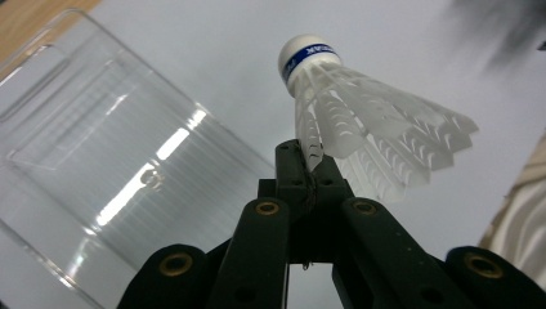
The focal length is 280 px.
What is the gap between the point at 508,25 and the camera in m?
0.362

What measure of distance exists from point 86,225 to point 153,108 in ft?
0.439

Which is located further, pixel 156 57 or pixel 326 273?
pixel 156 57

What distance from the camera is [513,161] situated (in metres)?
0.326

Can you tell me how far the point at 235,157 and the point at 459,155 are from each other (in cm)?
25.6

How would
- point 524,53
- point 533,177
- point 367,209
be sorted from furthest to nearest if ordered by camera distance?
point 533,177 > point 524,53 > point 367,209

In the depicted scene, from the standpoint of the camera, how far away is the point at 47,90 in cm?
29.1

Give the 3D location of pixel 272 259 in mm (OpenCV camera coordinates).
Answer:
(0, 21, 57)

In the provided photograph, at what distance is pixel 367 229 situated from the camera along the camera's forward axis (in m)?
0.067

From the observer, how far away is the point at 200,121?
30.1 cm

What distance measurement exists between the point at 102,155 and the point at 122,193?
46 millimetres

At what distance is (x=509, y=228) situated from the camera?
13.69 inches

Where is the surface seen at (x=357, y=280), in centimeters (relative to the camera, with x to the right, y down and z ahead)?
(2.1, 3.1, 6.9)

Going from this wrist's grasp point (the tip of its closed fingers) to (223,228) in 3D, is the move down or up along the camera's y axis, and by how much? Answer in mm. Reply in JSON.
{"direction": "down", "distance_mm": 67}

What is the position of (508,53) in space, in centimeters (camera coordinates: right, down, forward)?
(30.0, -13.0, 35.4)

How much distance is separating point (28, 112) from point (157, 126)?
0.427ft

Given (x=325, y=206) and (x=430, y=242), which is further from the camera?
(x=430, y=242)

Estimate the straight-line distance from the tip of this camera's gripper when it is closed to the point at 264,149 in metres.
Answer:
0.189

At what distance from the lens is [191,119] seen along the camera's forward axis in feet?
0.987

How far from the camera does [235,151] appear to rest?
0.298m

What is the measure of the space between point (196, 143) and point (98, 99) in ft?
0.375

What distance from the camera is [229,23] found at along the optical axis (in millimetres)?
327

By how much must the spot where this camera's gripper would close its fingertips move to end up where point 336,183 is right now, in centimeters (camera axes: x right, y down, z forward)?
(1.0, 0.1, -2.9)

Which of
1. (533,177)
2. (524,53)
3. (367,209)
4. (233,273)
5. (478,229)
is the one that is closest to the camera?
(233,273)

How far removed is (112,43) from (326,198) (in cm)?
32.7

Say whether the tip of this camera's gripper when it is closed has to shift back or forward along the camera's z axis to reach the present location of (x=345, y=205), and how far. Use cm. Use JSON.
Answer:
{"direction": "back", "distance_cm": 3.6}
